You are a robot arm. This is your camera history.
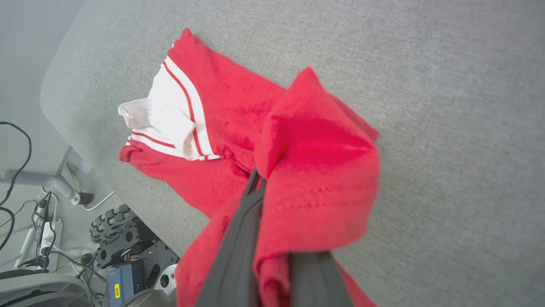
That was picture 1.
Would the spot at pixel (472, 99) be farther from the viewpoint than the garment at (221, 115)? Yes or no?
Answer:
No.
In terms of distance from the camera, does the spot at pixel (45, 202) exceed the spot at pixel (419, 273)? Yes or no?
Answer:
Yes.
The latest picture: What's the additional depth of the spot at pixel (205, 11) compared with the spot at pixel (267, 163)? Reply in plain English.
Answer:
7.6 in farther.
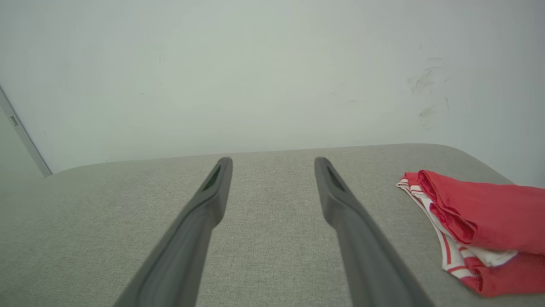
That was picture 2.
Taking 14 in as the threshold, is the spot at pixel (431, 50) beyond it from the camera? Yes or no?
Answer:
Yes.
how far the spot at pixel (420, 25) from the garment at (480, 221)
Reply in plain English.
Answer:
The distance is about 20.0 in.
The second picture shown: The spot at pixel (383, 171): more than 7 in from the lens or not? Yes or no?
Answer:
Yes.
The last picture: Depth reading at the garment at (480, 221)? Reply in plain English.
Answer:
That's 7.7 in.
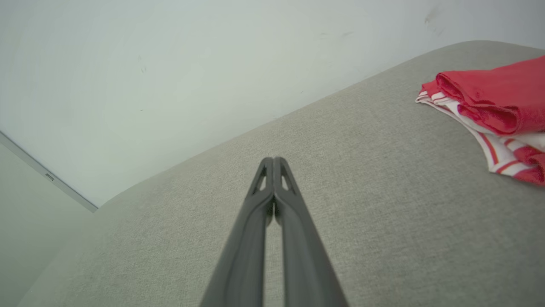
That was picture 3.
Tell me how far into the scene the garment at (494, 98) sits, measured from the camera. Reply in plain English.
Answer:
I'd estimate 7.0 in.
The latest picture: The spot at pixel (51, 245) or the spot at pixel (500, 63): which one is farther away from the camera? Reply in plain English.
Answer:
The spot at pixel (51, 245) is deeper.
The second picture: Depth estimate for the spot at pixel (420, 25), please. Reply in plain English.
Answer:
I'd say 19.4 in.
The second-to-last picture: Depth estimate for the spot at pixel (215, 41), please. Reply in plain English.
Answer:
It's 22.7 in away.
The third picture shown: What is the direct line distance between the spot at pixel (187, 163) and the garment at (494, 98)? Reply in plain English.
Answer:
Best guess: 21.4 in.
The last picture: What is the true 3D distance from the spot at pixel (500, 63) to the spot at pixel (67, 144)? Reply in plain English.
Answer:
Roughly 48.6 in.
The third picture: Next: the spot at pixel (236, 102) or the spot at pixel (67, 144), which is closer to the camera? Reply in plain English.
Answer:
The spot at pixel (236, 102), it seems.
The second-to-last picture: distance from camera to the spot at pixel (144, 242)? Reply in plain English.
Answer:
It's roughly 10.9 in from the lens.
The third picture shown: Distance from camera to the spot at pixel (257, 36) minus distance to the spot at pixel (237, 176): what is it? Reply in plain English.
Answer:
Around 7.8 in, I think.
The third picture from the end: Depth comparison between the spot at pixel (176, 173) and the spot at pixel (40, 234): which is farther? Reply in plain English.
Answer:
Probably the spot at pixel (40, 234).
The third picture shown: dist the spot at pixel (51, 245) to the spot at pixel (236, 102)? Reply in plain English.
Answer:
roughly 38.0 in
